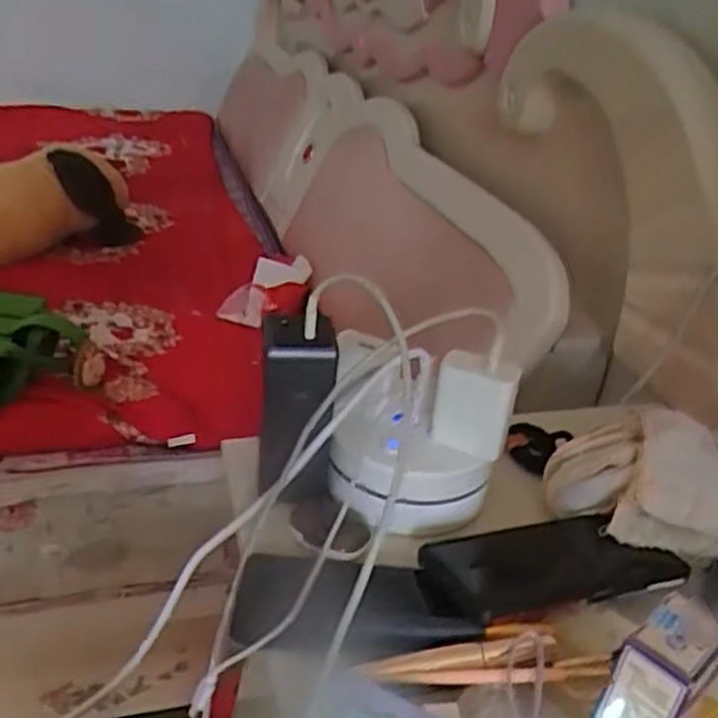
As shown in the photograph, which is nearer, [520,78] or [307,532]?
[307,532]

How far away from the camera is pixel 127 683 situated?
41.98 inches

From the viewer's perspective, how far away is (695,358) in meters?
0.684

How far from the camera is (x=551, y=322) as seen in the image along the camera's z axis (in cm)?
81.5

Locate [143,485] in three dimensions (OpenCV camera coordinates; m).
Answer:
(-0.279, 0.164, 0.969)

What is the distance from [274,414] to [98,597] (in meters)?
0.696

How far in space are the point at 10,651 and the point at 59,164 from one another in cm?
101.0

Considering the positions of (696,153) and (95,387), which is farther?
(95,387)

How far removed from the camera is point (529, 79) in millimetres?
943

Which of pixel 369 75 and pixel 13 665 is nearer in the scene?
pixel 13 665

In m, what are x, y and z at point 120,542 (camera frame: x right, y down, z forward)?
(-0.328, 0.252, 1.024)

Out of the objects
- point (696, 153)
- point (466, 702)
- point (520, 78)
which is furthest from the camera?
point (520, 78)

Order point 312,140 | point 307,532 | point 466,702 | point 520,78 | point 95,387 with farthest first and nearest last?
point 312,140 → point 95,387 → point 520,78 → point 307,532 → point 466,702

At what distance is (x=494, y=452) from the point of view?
51.3 centimetres

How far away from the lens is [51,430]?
968mm

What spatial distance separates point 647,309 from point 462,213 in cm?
73.7

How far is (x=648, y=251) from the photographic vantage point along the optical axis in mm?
747

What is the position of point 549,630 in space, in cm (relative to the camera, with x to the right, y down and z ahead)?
(10.8, 15.4, 42.4)

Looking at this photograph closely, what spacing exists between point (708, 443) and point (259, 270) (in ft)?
2.936

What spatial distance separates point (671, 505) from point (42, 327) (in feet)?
2.750

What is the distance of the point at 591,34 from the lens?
2.428ft

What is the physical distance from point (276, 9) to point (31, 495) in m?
1.671

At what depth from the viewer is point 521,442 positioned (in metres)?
0.615
